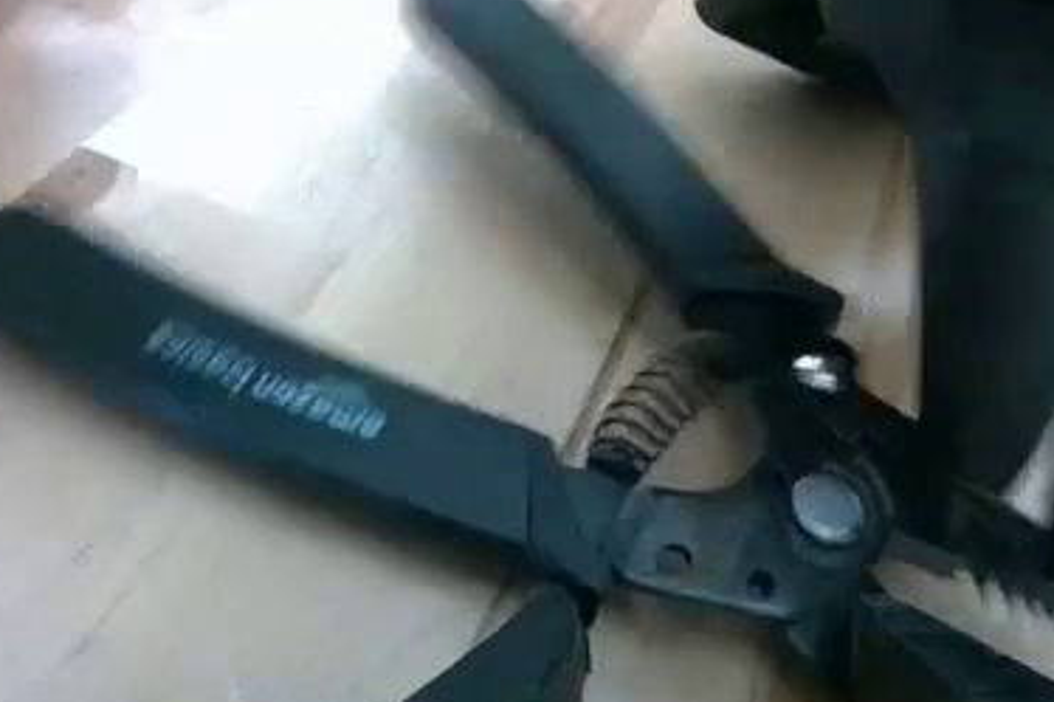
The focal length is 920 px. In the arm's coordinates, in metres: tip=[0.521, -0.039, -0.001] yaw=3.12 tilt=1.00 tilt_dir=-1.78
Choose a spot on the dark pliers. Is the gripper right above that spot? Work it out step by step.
Dark pliers: pixel (691, 506)
Where the gripper would land: (726, 630)
Error right in the picture ≈ -0.006 m
Error up in the picture ≈ 0.013 m
Picture right, in the arm's axes = (cos(yaw), sin(yaw)) = (cos(3.12), sin(3.12)) = (-1.000, 0.022)
Picture up, in the arm's axes = (-sin(yaw), cos(yaw)) = (-0.022, -1.000)
Move = error right × picture right + error up × picture up = -0.006 × (-1.000, 0.022) + 0.013 × (-0.022, -1.000) = (0.006, -0.013) m
Goal = tip + move = (0.521, -0.039) + (0.006, -0.013) = (0.527, -0.052) m
Distance to move = √(0.006² + (-0.013)²) = 0.014 m
Lined up (within 0.02 m)? 0.014 < 0.02, so yes
